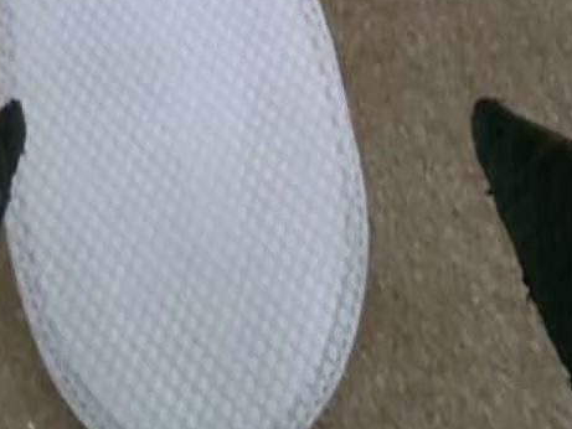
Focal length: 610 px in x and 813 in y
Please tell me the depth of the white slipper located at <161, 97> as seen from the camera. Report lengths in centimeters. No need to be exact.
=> 20 cm
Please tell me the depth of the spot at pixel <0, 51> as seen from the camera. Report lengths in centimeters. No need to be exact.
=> 19 cm
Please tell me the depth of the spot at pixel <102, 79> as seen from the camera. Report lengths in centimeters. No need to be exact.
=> 20 cm
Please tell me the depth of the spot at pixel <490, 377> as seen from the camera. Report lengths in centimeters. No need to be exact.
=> 21 cm
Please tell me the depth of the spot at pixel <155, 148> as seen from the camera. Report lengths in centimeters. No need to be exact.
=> 20 cm
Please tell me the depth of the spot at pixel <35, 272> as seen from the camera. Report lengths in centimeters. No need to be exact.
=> 19 cm
